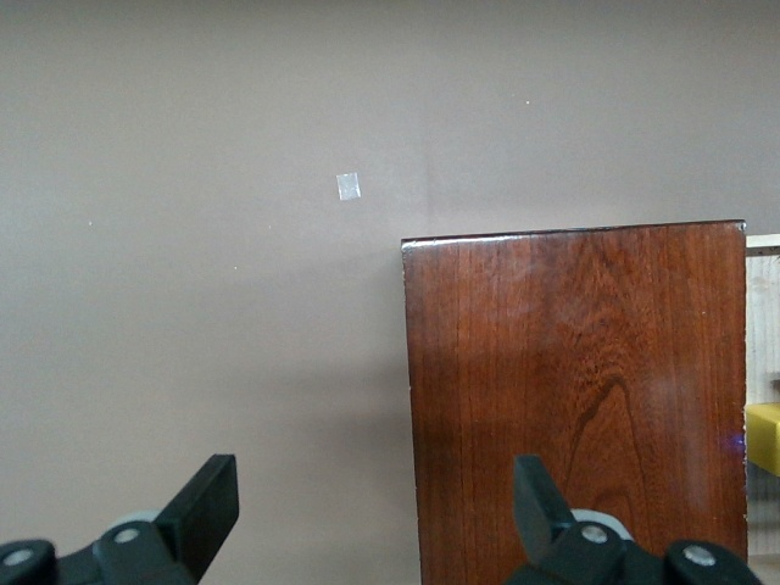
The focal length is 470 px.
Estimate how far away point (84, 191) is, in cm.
56.8
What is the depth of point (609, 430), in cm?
36.4
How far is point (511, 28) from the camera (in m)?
0.543
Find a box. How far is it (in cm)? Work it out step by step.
Location: (573, 390)
Edges: (412, 413), (744, 395)
Apparent span = √((744 - 412)² + (413 - 395)²) = 332 px
Real span ≈ 25.5 cm
Depth = focal length × real span / apparent span = 470 × 25.5 / 332 = 36.1 cm
